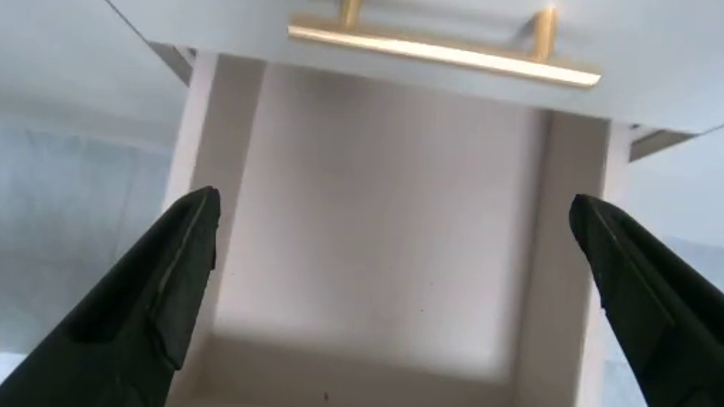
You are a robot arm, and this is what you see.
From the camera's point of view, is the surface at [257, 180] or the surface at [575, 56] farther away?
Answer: The surface at [257, 180], I'd say.
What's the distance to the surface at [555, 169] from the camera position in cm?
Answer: Its depth is about 46.1 cm.
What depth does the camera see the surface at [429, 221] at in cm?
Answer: It's about 49.5 cm away.
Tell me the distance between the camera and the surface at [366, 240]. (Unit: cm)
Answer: About 49.5 cm from the camera.
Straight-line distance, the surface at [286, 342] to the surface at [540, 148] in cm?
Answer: The distance is about 33.9 cm.
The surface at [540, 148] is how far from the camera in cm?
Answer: The surface at [540, 148] sits about 49.8 cm away.
